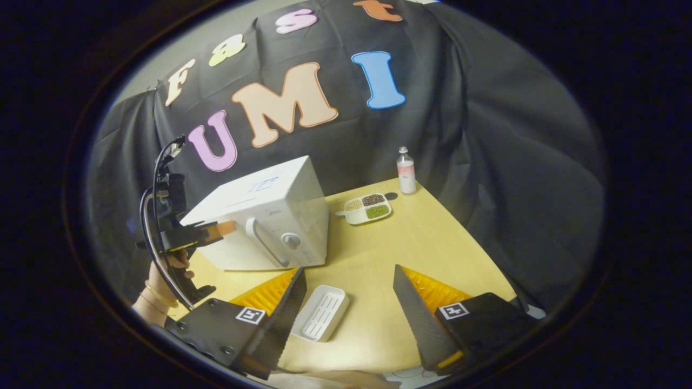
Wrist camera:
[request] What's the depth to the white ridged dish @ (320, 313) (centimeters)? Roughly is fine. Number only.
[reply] 29
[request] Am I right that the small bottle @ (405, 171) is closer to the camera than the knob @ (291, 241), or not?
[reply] No
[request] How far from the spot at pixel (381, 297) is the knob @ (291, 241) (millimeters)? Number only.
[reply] 234
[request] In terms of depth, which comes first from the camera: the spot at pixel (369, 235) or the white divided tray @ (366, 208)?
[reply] spot at pixel (369, 235)
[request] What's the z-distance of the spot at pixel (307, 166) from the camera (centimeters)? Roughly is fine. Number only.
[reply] 50
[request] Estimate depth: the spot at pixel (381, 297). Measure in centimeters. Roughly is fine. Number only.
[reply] 30
